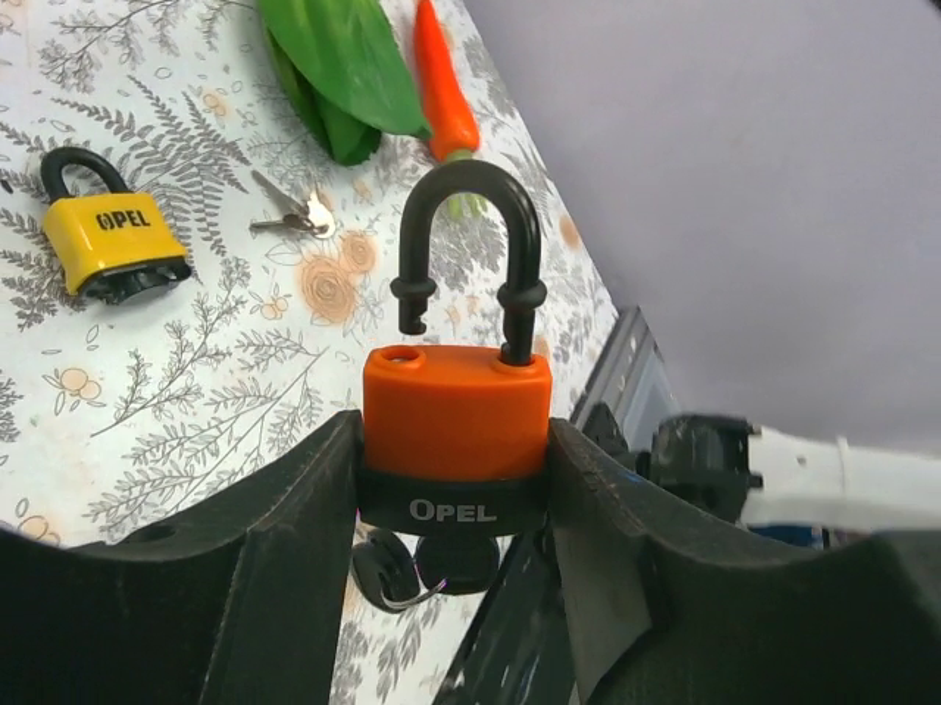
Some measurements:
A mislabeled point sits on the padlock at [112, 241] although it was supposed to mark the black shackle at [449, 179]. Is the mistake an offset to the left or right?
Answer: left
Dragging both straight at the camera, does the padlock at [112, 241] reach it before the black shackle at [449, 179]?
Answer: no
If x increases rightward in the image, is the image x of the black shackle at [449, 179] minus the image x of the padlock at [112, 241] negative or positive?
Answer: positive
